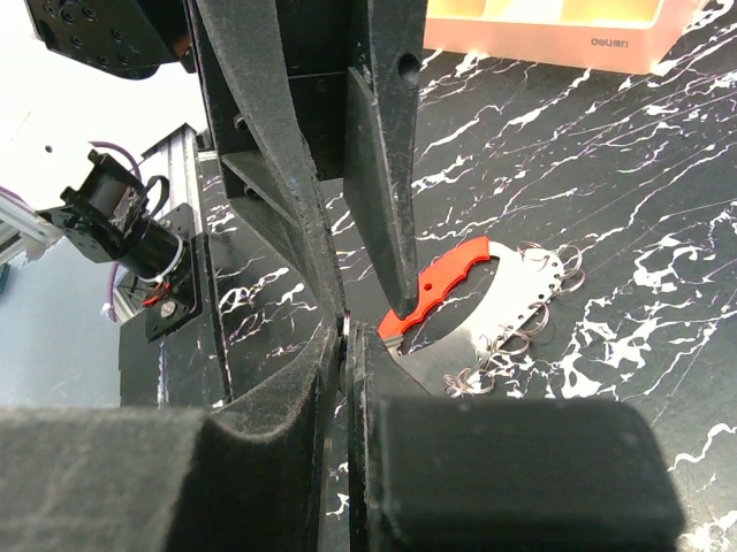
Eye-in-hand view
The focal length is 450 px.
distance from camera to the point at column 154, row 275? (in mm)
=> Approximately 502 millimeters.
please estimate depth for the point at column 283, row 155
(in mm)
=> Approximately 135 millimeters.
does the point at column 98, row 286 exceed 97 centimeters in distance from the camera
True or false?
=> False.
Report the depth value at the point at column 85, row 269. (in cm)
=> Approximately 63.3 centimeters.
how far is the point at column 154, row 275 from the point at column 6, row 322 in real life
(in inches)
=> Approximately 13.4 inches.
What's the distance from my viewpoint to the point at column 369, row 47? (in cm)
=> Approximately 13.8 centimeters.
